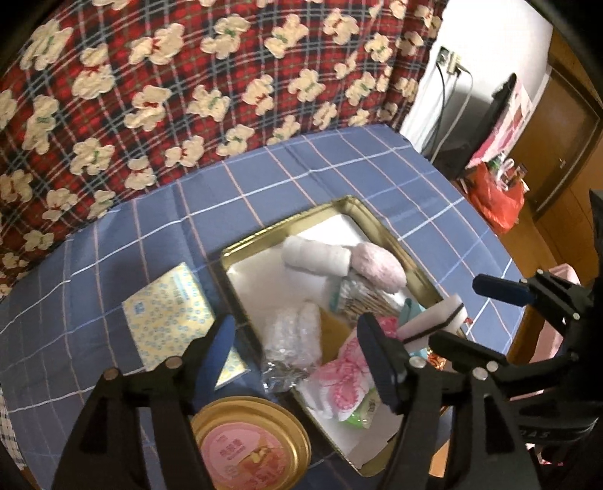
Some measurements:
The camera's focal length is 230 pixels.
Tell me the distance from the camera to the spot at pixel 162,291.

~20.8 cm

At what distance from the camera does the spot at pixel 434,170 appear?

~45.7 cm

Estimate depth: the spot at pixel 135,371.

~19.9 cm

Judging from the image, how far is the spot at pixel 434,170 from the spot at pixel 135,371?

~67.7 cm

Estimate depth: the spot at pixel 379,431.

~19.1 cm

